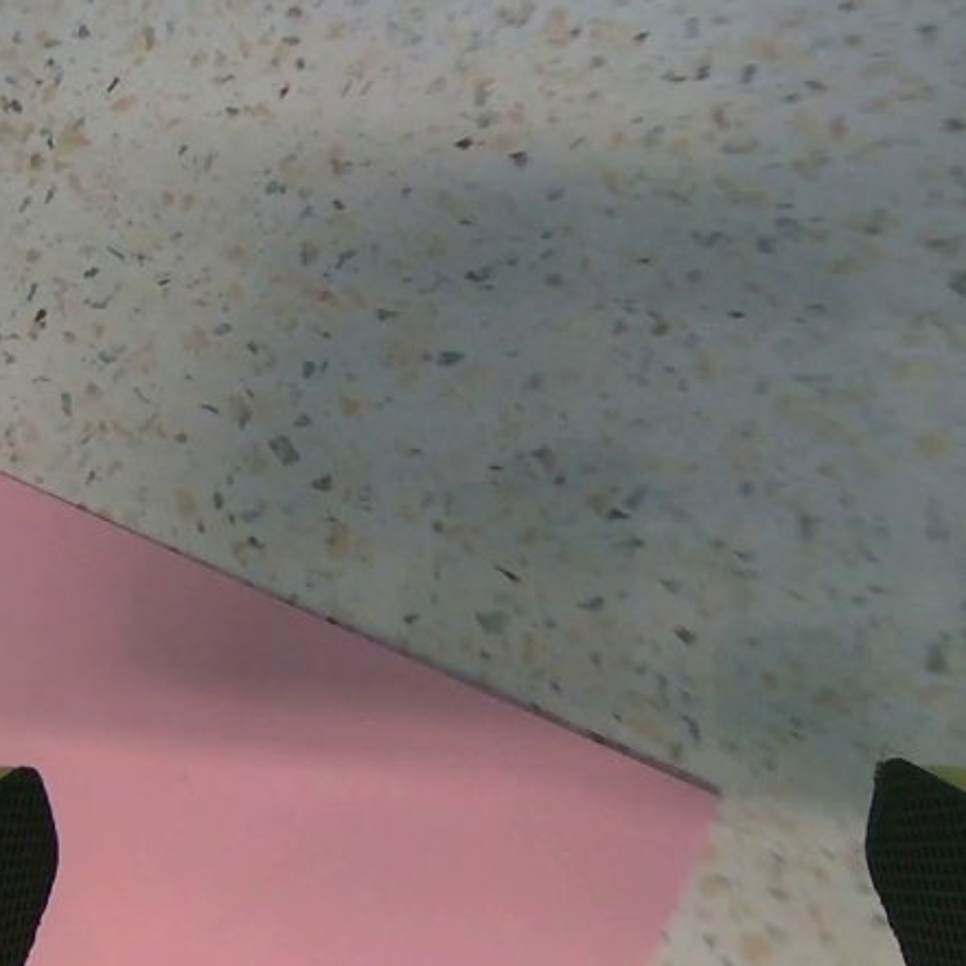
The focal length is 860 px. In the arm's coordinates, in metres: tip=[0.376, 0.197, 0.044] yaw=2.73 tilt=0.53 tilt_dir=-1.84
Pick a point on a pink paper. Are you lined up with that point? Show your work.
Pink paper: pixel (307, 824)
Going straight down, the gripper lands at: (481, 744)
Gap right in the image ≈ -0.026 m
Gap up in the image ≈ -0.013 m
Image right, in the arm's axes = (cos(yaw), sin(yaw)) = (cos(2.73), sin(2.73)) = (-0.916, 0.400)
Image up, in the arm's axes = (-sin(yaw), cos(yaw)) = (-0.400, -0.916)
Move = gap right × image right + gap up × image up = -0.026 × (-0.916, 0.400) + (-0.013) × (-0.400, -0.916) = (0.029, 0.002) m
Target = tip + move = (0.376, 0.197) + (0.029, 0.002) = (0.405, 0.199) m
Distance to move = √(0.029² + 0.002²) = 0.029 m
Lined up (within 0.02 m)? 0.029 ≥ 0.02, so no
